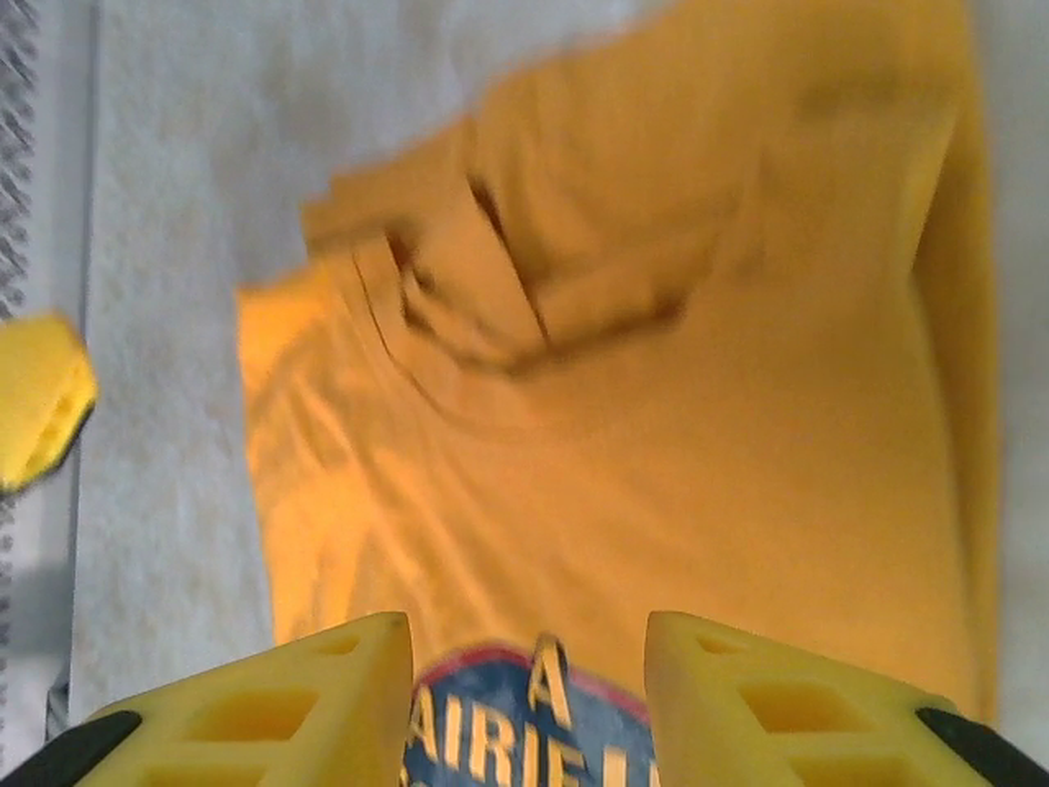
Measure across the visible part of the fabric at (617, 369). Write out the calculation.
Real span: about 19.2 cm
Edge pixels: (617, 40), (617, 686)
Span in the image = 686 - 40 = 646 px
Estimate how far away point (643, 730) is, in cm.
17.0
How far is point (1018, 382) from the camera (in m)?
0.136
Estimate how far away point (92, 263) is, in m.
0.588
